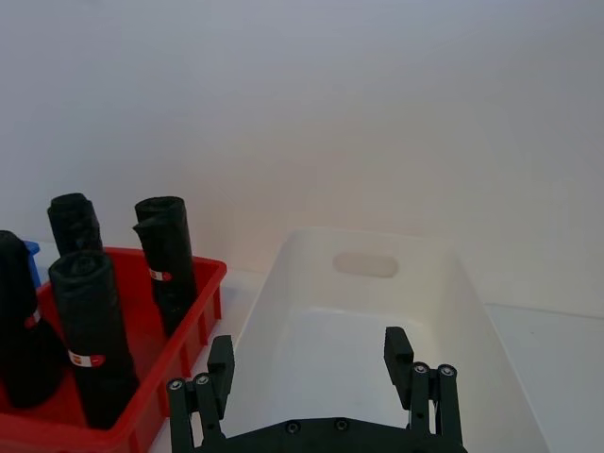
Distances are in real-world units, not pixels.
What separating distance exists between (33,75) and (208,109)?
9.63 inches

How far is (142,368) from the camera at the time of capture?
386 millimetres

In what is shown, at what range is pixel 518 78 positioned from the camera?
1.284ft

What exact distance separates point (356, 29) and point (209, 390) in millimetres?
391

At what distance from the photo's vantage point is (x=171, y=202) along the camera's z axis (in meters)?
0.37

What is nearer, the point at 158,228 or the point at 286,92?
the point at 158,228

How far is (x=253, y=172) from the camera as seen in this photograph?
49.3 cm

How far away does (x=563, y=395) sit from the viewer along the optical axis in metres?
0.39

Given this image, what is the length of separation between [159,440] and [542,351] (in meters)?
0.43

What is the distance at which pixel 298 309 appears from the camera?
0.46 meters

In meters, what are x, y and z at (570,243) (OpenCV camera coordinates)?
(0.335, 0.020, 0.457)

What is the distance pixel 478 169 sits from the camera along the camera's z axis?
1.442ft

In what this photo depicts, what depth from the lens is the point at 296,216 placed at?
0.51m

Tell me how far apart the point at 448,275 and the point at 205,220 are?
33.5cm

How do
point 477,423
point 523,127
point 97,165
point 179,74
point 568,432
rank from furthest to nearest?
point 97,165, point 179,74, point 523,127, point 568,432, point 477,423

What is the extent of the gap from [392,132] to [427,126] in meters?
0.04

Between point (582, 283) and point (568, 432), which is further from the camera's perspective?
point (582, 283)

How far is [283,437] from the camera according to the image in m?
0.11

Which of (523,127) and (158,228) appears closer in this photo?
(158,228)

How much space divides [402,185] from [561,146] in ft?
0.58

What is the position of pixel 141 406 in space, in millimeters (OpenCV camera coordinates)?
(-116, 131, 268)

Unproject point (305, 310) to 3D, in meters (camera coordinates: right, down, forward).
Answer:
(0.006, 0.105, 0.466)

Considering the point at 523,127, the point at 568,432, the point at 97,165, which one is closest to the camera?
the point at 568,432
